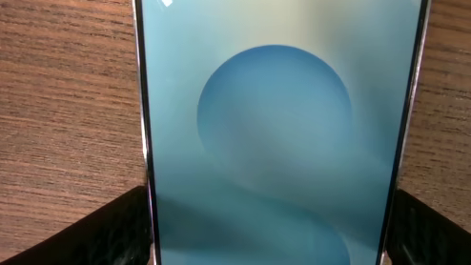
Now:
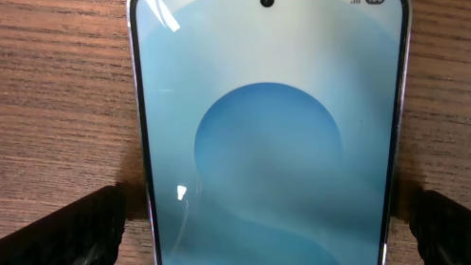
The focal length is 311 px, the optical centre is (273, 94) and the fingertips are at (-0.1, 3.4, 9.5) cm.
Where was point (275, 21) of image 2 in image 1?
out of view
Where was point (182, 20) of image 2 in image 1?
out of view
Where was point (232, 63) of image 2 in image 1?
[240, 25]
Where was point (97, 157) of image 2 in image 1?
[94, 120]
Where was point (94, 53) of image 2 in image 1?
[95, 8]
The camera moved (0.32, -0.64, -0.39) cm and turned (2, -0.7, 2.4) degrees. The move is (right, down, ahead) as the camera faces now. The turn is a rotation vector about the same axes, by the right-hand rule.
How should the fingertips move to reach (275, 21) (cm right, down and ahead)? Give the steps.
Same point in image 1: out of view, so can't triangulate
Depth by eye ≈ 8.2 cm
Right of the camera = (x − centre x) × depth / focal length = (275 − 273) × 8.2 / 311 = 0.1 cm
Down from the camera = (y − centre y) × depth / focal length = (21 − 94) × 8.2 / 311 = -1.9 cm
From the fingertips = (right, down, depth) − fingertips = (0.1, -1.9, 8.2) − (-0.1, 3.4, 9.5) = (0.2, -5.3, -1.3) cm
Between the fingers? no
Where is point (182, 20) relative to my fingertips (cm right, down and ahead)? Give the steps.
Same point in image 1: out of view, so can't triangulate
Depth by eye ≈ 8.2 cm
Right of the camera = (x − centre x) × depth / focal length = (182 − 273) × 8.2 / 311 = -2.4 cm
Down from the camera = (y − centre y) × depth / focal length = (20 − 94) × 8.2 / 311 = -2.0 cm
From the fingertips = (right, down, depth) − fingertips = (-2.4, -2.0, 8.2) − (-0.1, 3.4, 9.5) = (-2.3, -5.4, -1.3) cm
Between the fingers? no
